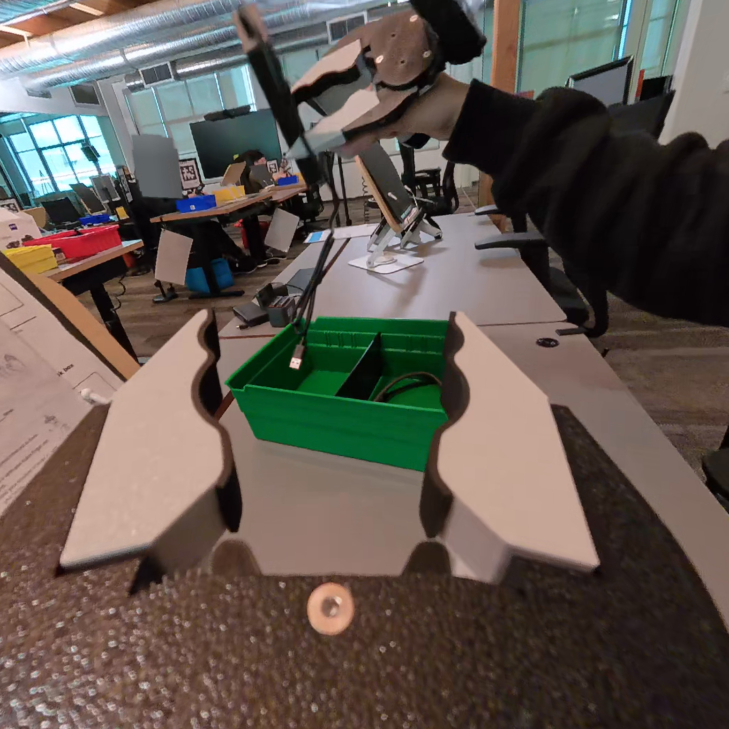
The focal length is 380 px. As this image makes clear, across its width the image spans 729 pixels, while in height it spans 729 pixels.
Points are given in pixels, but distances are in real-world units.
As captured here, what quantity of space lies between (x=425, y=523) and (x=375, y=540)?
13.04 inches

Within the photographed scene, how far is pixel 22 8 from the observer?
2.990 meters

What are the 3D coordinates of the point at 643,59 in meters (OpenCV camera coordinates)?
(3.144, -3.483, 4.448)

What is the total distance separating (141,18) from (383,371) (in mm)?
6580

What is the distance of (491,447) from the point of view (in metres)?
0.082

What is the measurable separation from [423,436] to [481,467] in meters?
0.343

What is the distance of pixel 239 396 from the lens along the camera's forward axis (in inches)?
19.01

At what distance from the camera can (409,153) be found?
263.9cm

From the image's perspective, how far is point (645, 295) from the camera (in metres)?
0.407

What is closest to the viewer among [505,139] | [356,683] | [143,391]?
[356,683]

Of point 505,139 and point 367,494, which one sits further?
point 367,494

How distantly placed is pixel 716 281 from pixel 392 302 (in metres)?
0.616

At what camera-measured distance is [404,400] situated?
22.51 inches

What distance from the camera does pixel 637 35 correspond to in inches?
152.48

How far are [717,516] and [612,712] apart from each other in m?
0.449

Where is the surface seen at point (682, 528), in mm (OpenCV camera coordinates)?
(281, 145, 370)

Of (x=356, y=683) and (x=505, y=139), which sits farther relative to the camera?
(x=505, y=139)

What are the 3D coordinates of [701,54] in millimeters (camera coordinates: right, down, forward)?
(2473, -2307, 2937)

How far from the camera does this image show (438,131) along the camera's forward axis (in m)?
0.372

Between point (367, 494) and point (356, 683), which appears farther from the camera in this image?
point (367, 494)

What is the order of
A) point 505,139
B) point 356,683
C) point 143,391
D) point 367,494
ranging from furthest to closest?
point 367,494
point 505,139
point 143,391
point 356,683

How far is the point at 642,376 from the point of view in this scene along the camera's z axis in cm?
180.3

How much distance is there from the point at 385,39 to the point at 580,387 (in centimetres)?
48.3
